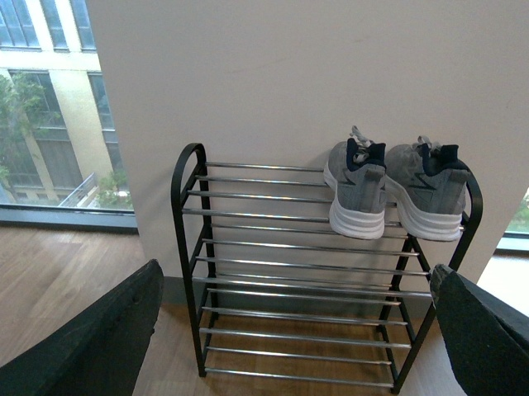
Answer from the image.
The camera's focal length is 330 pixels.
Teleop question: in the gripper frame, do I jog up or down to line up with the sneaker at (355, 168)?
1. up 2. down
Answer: 2.
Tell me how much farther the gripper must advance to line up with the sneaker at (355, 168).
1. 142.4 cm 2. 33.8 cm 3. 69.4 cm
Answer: 2.
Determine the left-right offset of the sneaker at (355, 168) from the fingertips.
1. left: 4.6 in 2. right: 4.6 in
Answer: 2.
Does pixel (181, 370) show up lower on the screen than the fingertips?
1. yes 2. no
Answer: 1.
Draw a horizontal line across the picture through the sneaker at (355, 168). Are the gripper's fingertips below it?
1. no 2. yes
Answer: 2.
